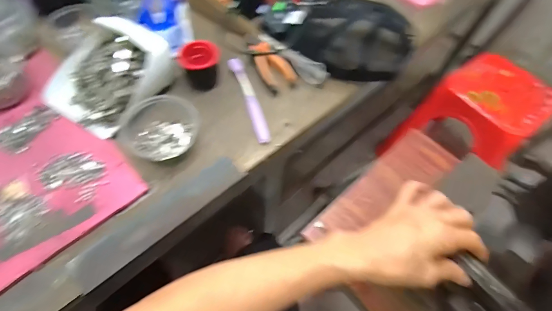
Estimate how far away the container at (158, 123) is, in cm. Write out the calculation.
Edge pixels: (119, 129), (199, 129)
Physical span across the view ≈ 12.4 cm
Span in the image = 199 - 119 = 80 px
Focal length ≈ 290 px
Depth = focal length × physical span / span in the image = 290 × 12.4 / 80 = 45.0 cm
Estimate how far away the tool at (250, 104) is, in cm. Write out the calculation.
Edge pixels: (233, 58), (267, 143)
Physical span across the view ≈ 15.9 cm
Span in the image = √((267 - 233)² + (143 - 58)²) = 92 px
Depth = focal length × physical span / span in the image = 290 × 15.9 / 92 = 50.1 cm
